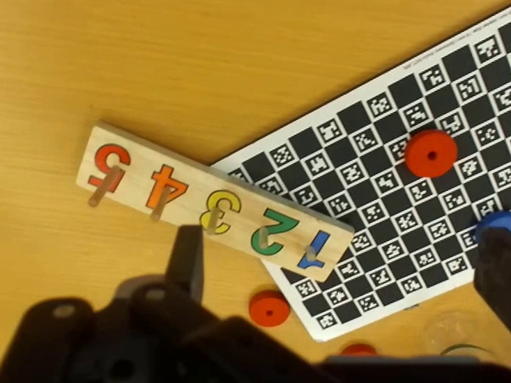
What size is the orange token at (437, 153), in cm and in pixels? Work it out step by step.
True size ≈ 3.8 cm
Opposite edges: (404, 153), (456, 153)
Apparent size = 456 − 404 = 52 px
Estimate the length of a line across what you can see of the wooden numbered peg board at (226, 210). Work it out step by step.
True size ≈ 21.4 cm
Opposite edges: (85, 151), (339, 258)
Apparent size = √((339 − 85)² + (258 − 151)²) = 276 px
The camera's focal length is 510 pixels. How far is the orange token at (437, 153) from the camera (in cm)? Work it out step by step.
Depth = focal length × true size ÷ apparent size = 510 × 3.8 ÷ 52 = 37.3 cm
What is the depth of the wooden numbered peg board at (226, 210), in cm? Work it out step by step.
Depth = focal length × true size ÷ apparent size = 510 × 21.4 ÷ 276 = 39.5 cm
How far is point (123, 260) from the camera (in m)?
0.44
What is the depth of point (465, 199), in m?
0.40
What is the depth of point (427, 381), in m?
0.09
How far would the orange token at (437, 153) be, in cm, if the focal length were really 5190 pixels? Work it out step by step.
Depth = focal length × true size ÷ apparent size = 5190 × 3.8 ÷ 52 = 379.3 cm
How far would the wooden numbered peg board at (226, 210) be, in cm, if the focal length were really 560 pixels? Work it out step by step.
Depth = focal length × true size ÷ apparent size = 560 × 21.4 ÷ 276 = 43.4 cm
